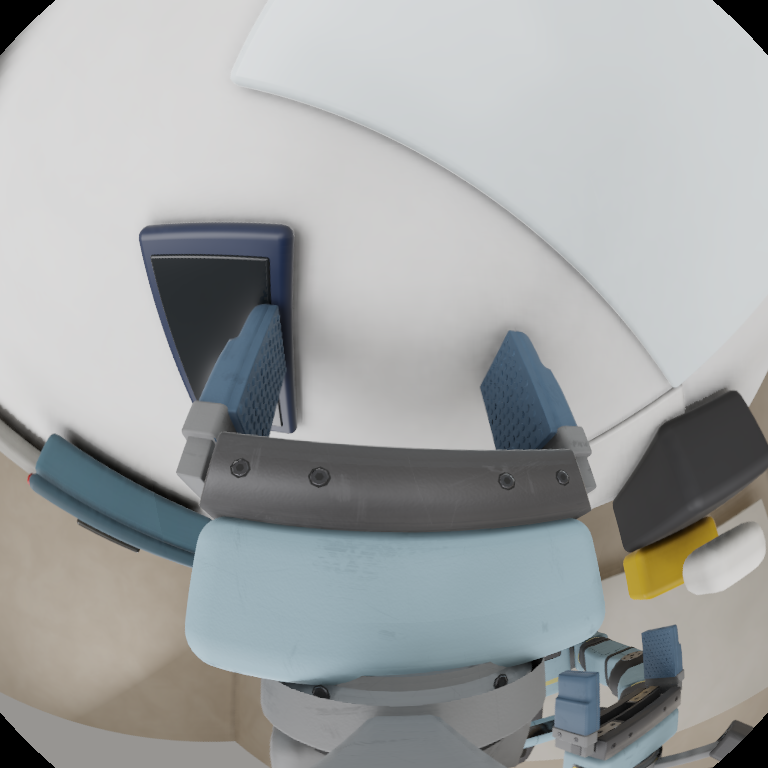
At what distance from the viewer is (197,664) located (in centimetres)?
156.3

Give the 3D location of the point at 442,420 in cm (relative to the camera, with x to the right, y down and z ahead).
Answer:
(3.6, 2.3, 18.7)

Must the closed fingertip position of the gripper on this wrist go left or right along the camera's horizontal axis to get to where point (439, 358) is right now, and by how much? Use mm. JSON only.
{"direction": "right", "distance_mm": 24}

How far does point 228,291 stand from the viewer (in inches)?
4.15

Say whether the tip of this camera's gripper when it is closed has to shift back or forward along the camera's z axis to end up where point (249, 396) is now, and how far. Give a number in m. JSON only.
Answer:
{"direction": "back", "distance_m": 0.043}

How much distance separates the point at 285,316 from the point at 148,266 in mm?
66

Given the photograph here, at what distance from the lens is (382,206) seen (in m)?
0.093

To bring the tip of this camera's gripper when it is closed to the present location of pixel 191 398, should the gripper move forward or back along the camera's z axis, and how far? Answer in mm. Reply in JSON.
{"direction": "forward", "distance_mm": 27}

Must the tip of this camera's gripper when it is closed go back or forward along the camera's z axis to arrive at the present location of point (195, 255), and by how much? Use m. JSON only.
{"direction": "back", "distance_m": 0.038}

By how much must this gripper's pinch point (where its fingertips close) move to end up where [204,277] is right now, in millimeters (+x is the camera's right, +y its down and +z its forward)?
(-74, -27, -31)

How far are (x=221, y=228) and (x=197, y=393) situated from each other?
0.331 ft

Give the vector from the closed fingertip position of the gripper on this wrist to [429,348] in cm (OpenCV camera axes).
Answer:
(1.8, -0.2, 1.2)

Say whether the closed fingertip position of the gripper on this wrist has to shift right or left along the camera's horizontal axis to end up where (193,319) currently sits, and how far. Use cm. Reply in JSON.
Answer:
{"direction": "left", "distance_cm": 8.8}

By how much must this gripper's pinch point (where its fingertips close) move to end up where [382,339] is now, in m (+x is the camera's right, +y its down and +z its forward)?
(-0.004, -0.006, 0.009)

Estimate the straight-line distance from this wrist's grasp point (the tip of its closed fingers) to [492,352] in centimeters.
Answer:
5.2

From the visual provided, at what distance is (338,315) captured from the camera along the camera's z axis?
0.129 metres

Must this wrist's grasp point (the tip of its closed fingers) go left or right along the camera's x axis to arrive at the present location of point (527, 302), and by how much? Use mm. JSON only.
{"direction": "right", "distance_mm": 60}

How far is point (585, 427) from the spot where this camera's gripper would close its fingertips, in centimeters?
17.3

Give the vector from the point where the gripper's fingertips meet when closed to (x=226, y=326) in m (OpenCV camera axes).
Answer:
(-0.072, -0.010, -0.012)

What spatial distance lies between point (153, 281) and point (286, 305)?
63mm
